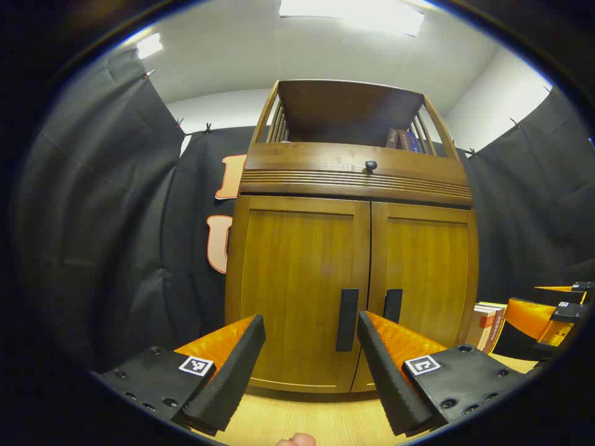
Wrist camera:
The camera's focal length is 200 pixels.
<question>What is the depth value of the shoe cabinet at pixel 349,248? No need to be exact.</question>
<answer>36 cm.</answer>
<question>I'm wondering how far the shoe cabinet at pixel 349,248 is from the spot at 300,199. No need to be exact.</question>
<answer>15 cm.</answer>
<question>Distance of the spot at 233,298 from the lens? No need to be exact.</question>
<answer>36 cm.</answer>
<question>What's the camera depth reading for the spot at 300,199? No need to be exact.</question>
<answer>40 cm.</answer>
